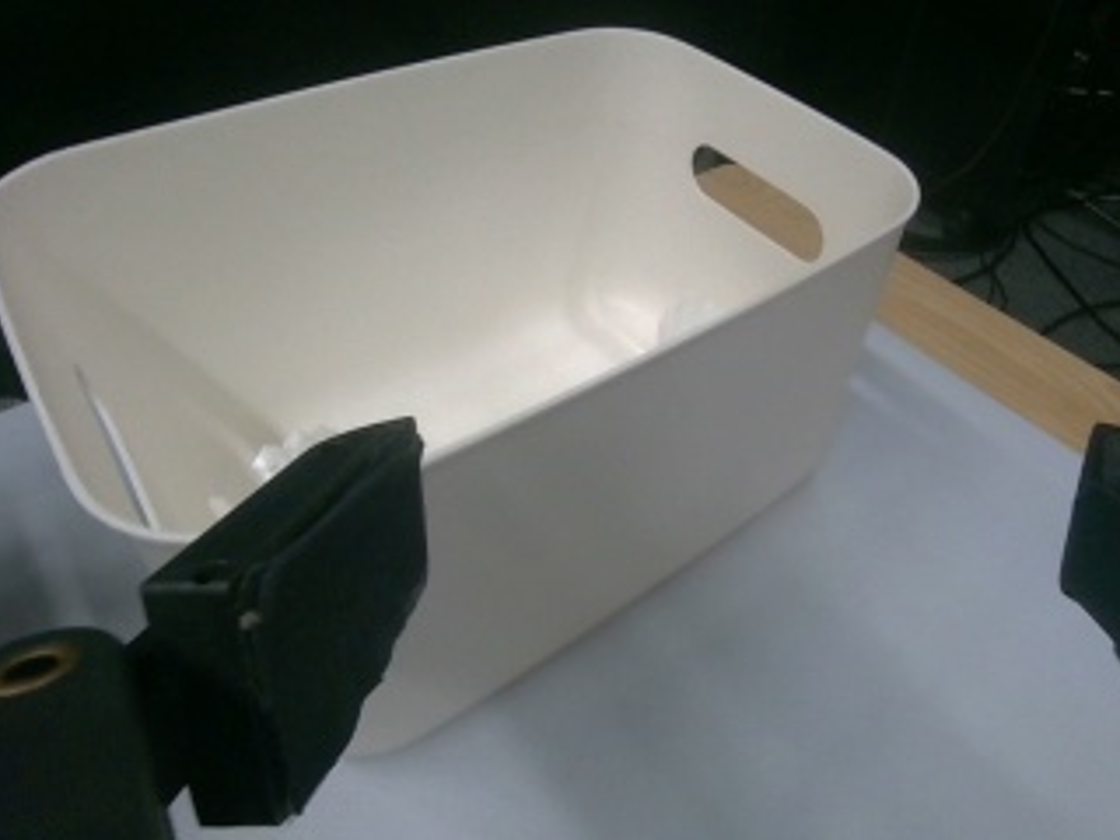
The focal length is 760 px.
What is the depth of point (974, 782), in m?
0.266
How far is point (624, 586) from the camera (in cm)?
27.8
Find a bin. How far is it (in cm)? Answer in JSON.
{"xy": [456, 316], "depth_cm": 37.6}
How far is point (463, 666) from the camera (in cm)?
24.0
